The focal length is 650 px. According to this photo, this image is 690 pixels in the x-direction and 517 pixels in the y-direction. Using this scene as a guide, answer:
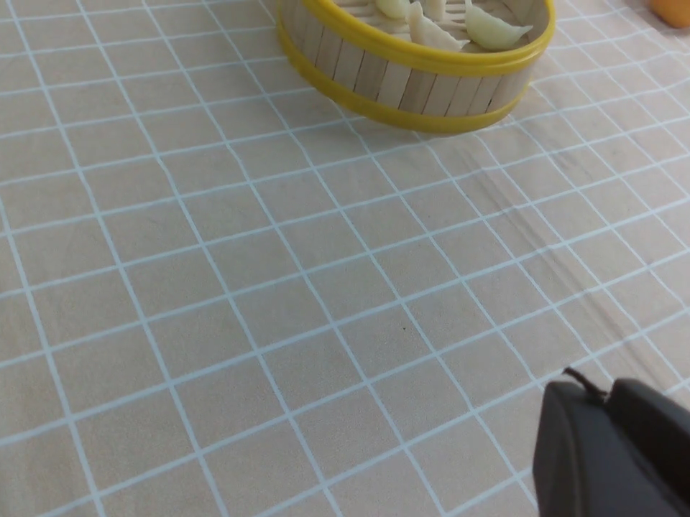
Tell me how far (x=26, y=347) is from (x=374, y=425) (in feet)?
0.590

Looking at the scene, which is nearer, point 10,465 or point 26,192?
point 10,465

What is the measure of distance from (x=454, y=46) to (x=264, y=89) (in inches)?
5.84

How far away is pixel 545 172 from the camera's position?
52.5 cm

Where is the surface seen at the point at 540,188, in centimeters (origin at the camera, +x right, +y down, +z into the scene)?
(15.3, -5.5, 51.0)

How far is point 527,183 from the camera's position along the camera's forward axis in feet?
1.671

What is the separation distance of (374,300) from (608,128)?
328mm

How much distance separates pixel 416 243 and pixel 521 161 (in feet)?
0.484

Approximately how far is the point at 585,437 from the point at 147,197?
13.86 inches

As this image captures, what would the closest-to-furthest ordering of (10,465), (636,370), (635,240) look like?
(10,465), (636,370), (635,240)

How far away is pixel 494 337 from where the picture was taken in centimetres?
40.0

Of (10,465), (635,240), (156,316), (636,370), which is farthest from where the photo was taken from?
(635,240)

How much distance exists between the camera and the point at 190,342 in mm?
346

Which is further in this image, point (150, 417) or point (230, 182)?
point (230, 182)

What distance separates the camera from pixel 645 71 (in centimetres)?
68.4

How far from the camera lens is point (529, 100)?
589 mm

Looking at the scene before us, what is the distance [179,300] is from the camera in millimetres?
362

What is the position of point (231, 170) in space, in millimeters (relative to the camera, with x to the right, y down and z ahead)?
(-76, -59, 437)

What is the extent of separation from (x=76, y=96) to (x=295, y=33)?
0.165m

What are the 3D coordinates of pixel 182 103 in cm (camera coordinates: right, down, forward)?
(-11.6, -11.1, 46.6)

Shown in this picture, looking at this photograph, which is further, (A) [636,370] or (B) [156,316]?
(A) [636,370]

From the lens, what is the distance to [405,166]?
19.08 inches

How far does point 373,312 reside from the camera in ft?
1.279
